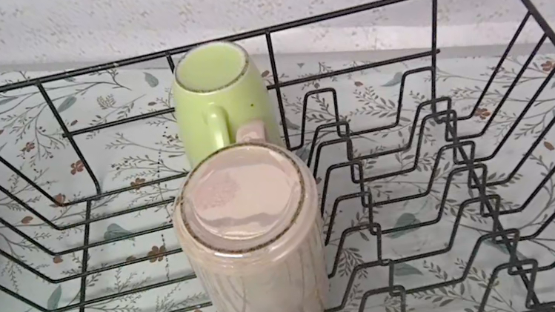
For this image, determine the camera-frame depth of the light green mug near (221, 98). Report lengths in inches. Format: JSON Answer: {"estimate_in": 14.0}
